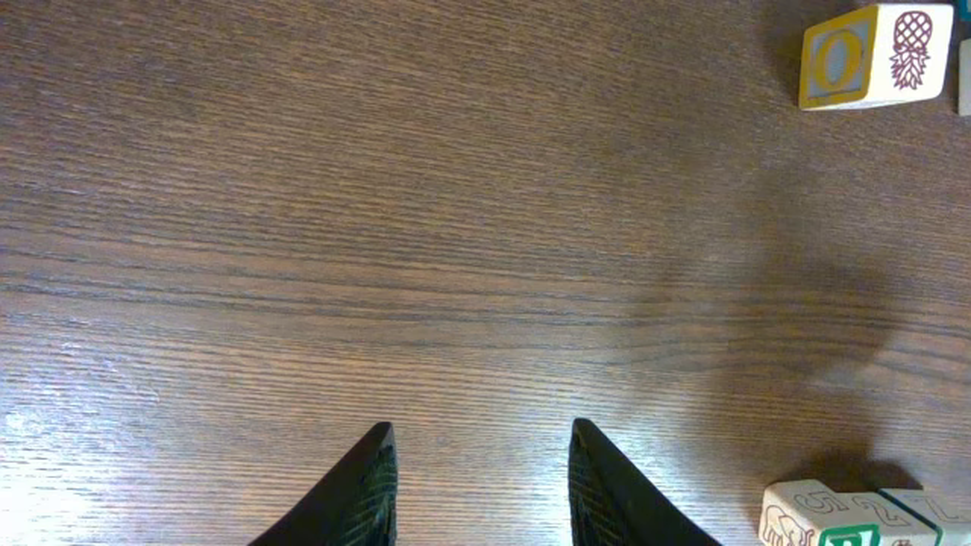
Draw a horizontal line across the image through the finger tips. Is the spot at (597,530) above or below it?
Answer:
Below.
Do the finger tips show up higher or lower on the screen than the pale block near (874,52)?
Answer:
Lower.
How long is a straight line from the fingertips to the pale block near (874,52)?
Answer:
Roughly 180 mm.
